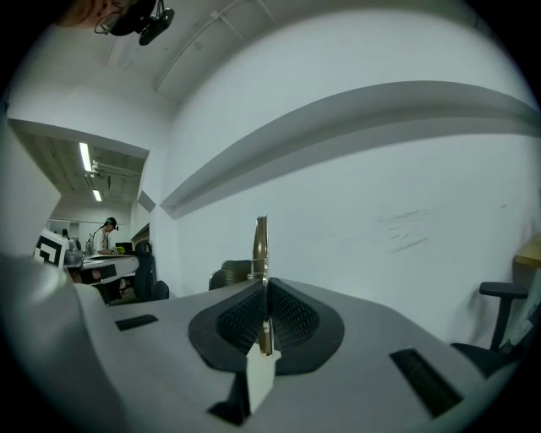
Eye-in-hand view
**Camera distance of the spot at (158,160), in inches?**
43.9 inches

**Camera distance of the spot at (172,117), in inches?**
51.9 inches

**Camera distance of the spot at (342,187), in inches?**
16.9 inches

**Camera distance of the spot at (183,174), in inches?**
30.1 inches

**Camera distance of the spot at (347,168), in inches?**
16.6 inches

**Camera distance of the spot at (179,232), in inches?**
42.4 inches

